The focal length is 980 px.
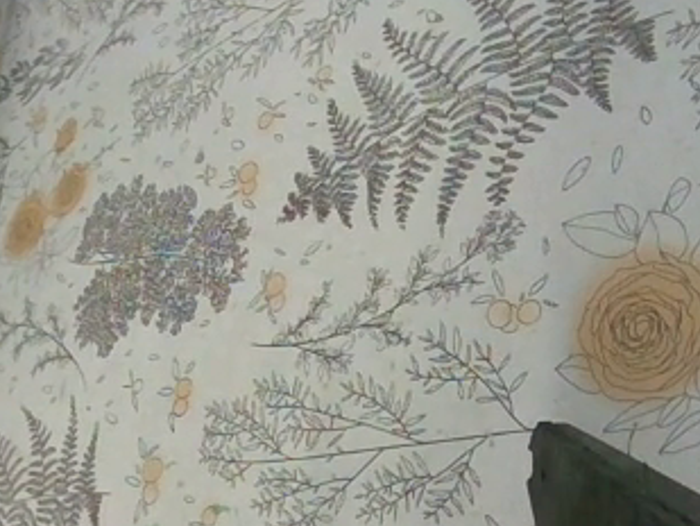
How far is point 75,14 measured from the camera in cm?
57.5

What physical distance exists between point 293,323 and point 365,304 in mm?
35

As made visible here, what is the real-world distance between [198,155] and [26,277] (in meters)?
0.137

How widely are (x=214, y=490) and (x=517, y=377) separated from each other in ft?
0.442

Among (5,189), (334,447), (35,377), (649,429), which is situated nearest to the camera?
(649,429)

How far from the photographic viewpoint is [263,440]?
0.366 metres

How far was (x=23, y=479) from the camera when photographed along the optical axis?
460mm

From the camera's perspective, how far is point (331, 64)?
1.346 ft

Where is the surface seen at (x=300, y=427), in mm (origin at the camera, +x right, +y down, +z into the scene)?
(-19, 60, 356)

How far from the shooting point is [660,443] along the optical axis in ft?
0.889

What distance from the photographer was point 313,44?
422mm

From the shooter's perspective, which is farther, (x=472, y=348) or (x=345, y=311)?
(x=345, y=311)

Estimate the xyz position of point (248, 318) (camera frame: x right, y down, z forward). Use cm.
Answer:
(-4.2, 2.3, 39.3)

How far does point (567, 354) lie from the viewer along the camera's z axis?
29.7 centimetres

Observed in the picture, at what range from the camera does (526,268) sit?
31.7 cm

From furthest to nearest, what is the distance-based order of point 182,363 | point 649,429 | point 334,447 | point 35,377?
point 35,377
point 182,363
point 334,447
point 649,429

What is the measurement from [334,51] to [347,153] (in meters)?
0.051

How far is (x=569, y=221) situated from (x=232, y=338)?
14.9 centimetres

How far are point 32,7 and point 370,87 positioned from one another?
0.325m

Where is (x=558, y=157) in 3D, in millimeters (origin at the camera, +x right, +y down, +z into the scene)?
(66, -33, 323)

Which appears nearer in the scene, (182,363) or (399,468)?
(399,468)

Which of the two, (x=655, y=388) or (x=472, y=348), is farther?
(x=472, y=348)

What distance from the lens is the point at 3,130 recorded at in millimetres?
592
